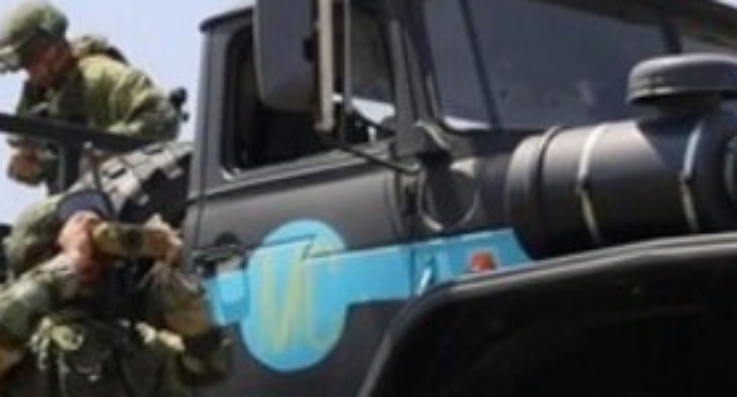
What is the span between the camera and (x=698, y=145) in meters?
5.25

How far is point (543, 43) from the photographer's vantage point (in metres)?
6.19

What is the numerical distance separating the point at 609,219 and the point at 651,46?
113 cm

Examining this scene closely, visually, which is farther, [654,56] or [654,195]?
[654,56]

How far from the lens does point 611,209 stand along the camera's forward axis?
5347 mm

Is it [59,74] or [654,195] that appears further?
[59,74]

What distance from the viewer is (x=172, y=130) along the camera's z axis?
23.9ft

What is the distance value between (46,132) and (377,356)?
1736mm

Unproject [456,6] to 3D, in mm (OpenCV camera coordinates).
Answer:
(198, -433, 6108)

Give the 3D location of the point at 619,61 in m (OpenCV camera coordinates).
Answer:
(0.58, -0.32, 6.27)

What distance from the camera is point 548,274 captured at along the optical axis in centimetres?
526

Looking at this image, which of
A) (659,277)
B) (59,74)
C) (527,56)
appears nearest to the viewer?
(659,277)

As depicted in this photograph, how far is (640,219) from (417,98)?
82 cm

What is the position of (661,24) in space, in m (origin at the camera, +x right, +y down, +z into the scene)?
(0.70, -0.41, 6.47)

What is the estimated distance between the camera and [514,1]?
20.4 feet

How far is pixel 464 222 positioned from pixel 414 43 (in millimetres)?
469

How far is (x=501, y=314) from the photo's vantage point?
5460 mm

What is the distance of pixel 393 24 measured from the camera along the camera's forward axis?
238 inches

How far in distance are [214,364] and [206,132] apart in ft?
2.43

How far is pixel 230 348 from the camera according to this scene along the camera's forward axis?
19.7 feet

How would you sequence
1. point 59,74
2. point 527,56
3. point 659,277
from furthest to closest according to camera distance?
point 59,74, point 527,56, point 659,277

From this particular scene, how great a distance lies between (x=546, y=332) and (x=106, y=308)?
1.00m
